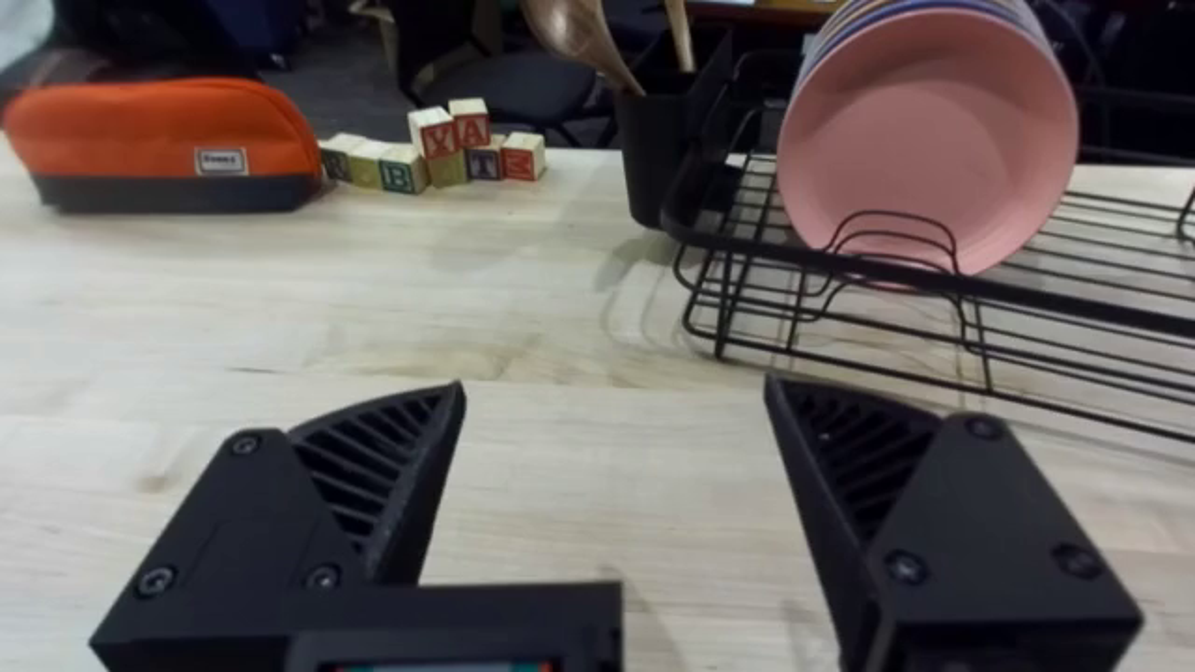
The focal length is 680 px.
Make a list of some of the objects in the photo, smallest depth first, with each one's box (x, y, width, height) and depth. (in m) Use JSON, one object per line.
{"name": "black utensil holder", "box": [614, 26, 118, 202], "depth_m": 0.425}
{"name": "pink plate", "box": [777, 9, 300, 265], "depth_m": 0.436}
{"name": "black wire dish rack", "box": [661, 52, 534, 390], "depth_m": 0.454}
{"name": "orange pencil case", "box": [4, 78, 317, 135], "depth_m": 0.525}
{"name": "wooden letter block", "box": [409, 106, 50, 53], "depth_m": 0.551}
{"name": "wooden letter block", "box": [379, 144, 49, 50], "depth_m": 0.564}
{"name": "wooden letter block", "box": [448, 99, 43, 48], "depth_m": 0.566}
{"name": "wooden letter block", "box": [347, 140, 43, 49], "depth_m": 0.570}
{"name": "wooden letter block", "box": [426, 151, 41, 38], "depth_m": 0.580}
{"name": "wooden letter block", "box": [500, 133, 45, 48], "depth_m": 0.583}
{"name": "wooden letter block", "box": [319, 133, 47, 48], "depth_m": 0.584}
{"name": "wooden letter block", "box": [465, 134, 39, 47], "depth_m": 0.590}
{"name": "black office chair", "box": [387, 0, 222, 146], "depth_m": 1.899}

